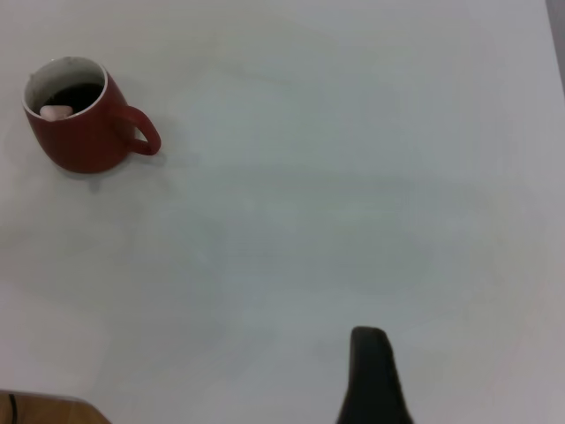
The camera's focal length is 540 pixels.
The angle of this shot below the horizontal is 61 degrees.
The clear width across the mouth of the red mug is 0.079 meters.
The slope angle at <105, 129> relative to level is 90 degrees.
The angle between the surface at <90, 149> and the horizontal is 90 degrees.
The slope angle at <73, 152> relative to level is 89 degrees.
